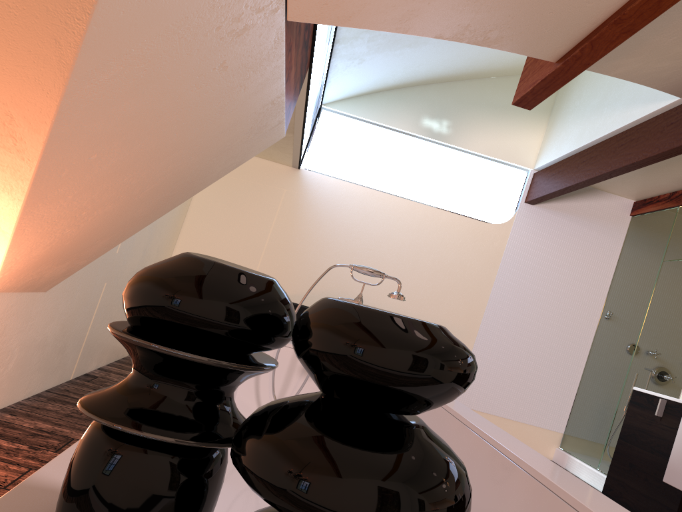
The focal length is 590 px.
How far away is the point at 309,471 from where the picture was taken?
0.31m

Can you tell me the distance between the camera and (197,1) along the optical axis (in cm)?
126

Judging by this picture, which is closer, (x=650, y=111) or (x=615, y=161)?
(x=650, y=111)

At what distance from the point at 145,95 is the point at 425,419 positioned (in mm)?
1253

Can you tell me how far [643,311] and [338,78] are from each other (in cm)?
313

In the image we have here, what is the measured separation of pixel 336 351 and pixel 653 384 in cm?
480

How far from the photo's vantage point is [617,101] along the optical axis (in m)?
4.24

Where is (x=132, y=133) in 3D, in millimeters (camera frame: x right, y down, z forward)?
(-587, -413, 1666)

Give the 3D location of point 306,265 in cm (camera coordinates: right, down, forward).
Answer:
(-30, -13, 523)

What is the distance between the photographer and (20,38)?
3.79 feet

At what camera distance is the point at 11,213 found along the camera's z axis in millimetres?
1700

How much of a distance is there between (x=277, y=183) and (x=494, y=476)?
14.0ft

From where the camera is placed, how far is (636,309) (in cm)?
496

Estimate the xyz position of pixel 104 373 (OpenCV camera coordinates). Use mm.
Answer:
(-1578, 623, 3944)

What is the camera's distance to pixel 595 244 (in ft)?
18.0

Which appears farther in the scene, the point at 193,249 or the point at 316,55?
the point at 193,249

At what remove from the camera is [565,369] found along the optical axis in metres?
5.44

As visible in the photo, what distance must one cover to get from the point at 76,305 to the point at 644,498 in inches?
110

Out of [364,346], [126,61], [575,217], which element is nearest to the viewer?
[364,346]

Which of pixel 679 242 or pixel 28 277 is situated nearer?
pixel 28 277

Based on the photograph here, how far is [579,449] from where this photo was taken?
5120 millimetres

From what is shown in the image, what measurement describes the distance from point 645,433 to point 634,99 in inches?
106

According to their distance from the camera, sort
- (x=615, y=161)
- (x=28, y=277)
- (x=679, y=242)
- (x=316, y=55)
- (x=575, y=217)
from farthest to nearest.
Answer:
(x=575, y=217) > (x=679, y=242) > (x=615, y=161) > (x=316, y=55) > (x=28, y=277)
